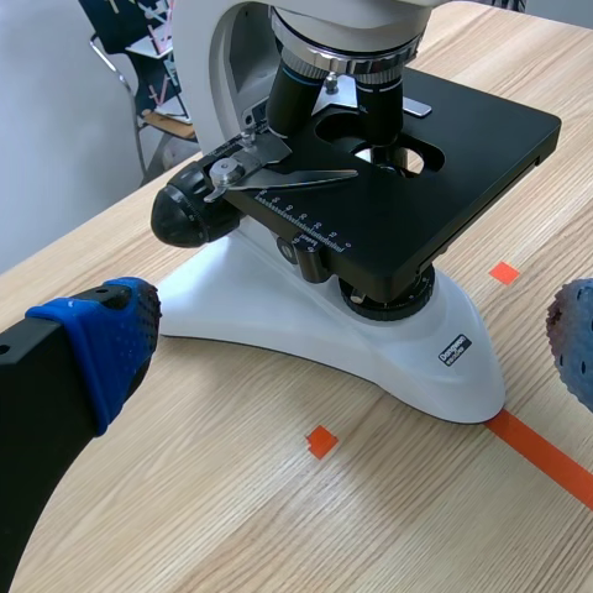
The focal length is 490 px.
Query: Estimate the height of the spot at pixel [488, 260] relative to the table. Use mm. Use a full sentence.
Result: Measured up from the table, the spot at pixel [488, 260] is at 0 millimeters.
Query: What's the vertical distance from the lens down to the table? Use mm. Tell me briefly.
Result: The camera is 338 millimeters above the table.
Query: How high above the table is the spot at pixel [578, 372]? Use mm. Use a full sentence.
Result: Measured up from the table, the spot at pixel [578, 372] is at 239 millimeters.
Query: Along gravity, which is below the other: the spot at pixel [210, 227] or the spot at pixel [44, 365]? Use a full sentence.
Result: Of the spot at pixel [210, 227] and the spot at pixel [44, 365], the spot at pixel [210, 227] is lower.
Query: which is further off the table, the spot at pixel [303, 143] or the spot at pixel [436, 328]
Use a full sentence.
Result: Of the spot at pixel [303, 143] and the spot at pixel [436, 328], the spot at pixel [303, 143] is higher.
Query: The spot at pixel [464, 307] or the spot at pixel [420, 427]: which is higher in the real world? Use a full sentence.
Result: Of the spot at pixel [464, 307] and the spot at pixel [420, 427], the spot at pixel [464, 307] is higher.
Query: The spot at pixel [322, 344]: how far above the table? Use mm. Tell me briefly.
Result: The spot at pixel [322, 344] is 48 millimeters above the table.
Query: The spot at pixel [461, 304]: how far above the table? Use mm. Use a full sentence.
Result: Relative to the table, the height of the spot at pixel [461, 304] is 63 millimeters.
